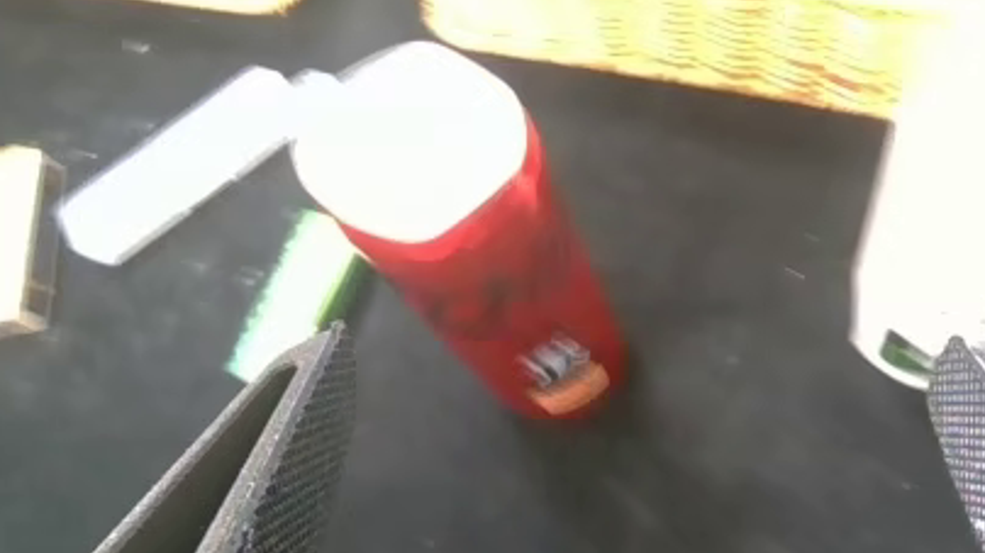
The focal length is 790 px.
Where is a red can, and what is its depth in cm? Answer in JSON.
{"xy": [479, 252], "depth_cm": 19.2}
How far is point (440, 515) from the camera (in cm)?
30.9
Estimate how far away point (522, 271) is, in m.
0.208
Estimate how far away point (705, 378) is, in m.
0.304
